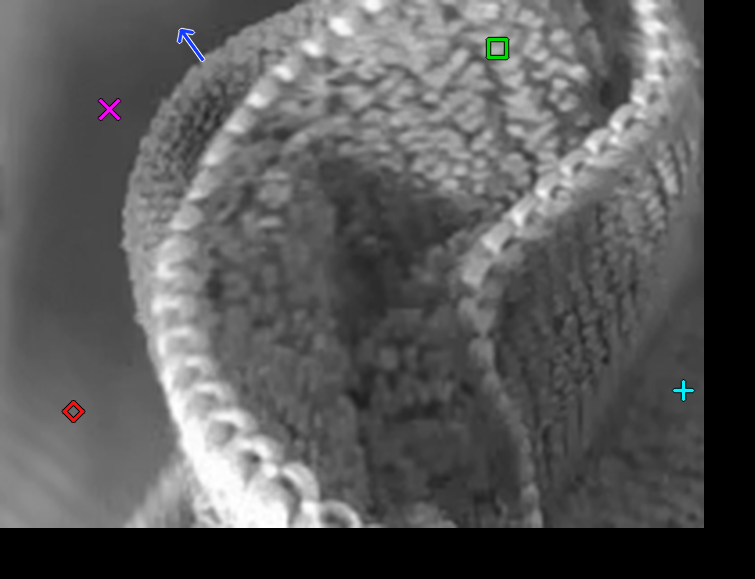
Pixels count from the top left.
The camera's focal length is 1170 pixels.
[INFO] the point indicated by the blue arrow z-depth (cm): 20.1
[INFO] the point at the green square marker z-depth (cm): 9.9
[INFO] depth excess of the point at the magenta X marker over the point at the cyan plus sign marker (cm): 6.6
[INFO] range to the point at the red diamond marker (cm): 18.9
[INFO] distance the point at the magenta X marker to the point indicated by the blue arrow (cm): 1.9
